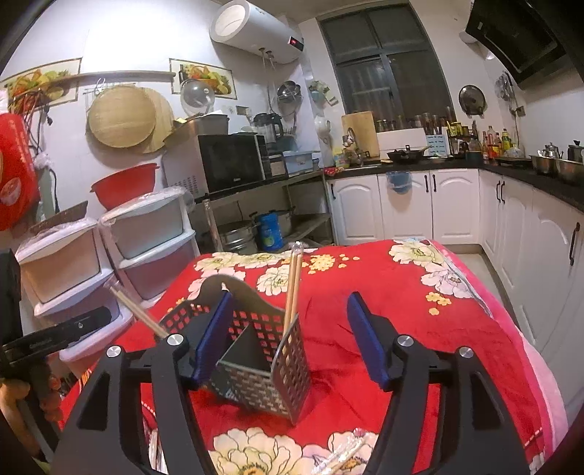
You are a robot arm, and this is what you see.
Prompt: Do you see a microwave anywhere?
Response: Yes

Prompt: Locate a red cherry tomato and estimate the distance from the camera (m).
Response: Not in view

